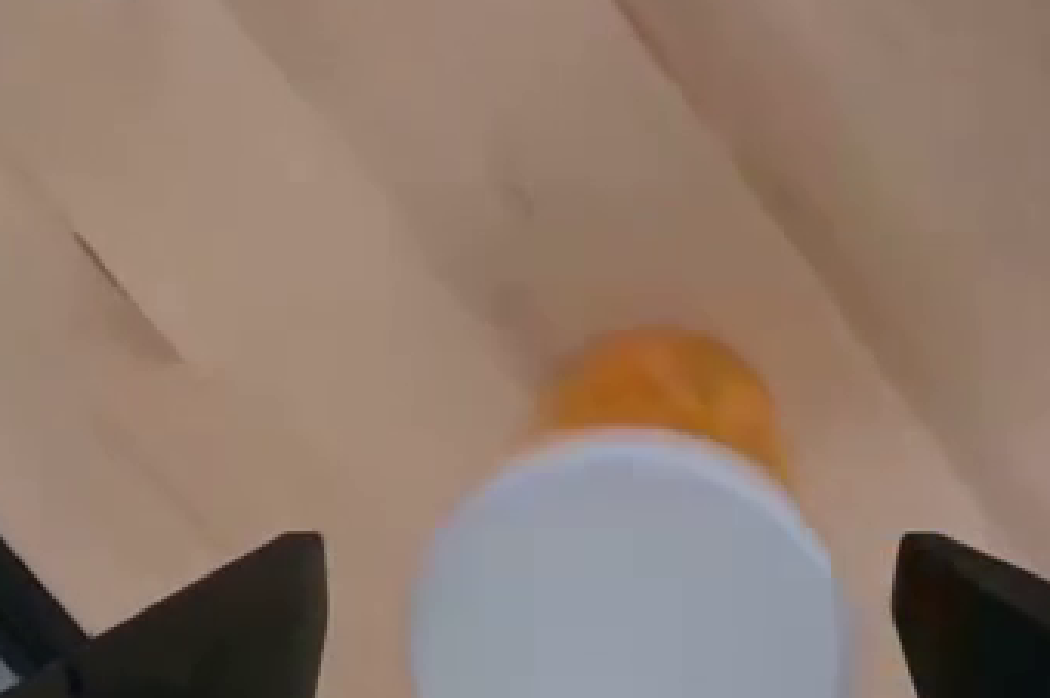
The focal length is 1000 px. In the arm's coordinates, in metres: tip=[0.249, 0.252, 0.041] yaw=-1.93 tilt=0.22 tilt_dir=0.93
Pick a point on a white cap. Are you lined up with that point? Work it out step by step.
White cap: pixel (628, 603)
Where the gripper would land: (623, 571)
Error right in the image ≈ 0.002 m
Error up in the image ≈ 0.003 m
Image right, in the arm's axes = (cos(yaw), sin(yaw)) = (cos(-1.93), sin(-1.93)) = (-0.352, -0.936)
Image up, in the arm's axes = (-sin(yaw), cos(yaw)) = (0.936, -0.352)
Move = error right * image right + error up * image up = 0.002 * (-0.352, -0.936) + 0.003 * (0.936, -0.352) = (0.002, -0.003) m
New position = tip + move = (0.249, 0.252) + (0.002, -0.003) = (0.251, 0.249) m
Length of the move = sqrt(0.002^2 + (-0.003)^2) = 0.004 m
Lined up (within 0.02 m)? 0.004 < 0.02, so yes
